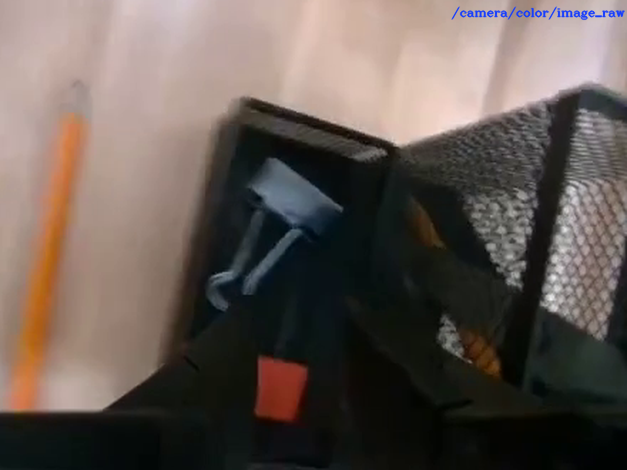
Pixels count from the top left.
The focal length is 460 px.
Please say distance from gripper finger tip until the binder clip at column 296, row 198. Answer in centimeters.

6.4

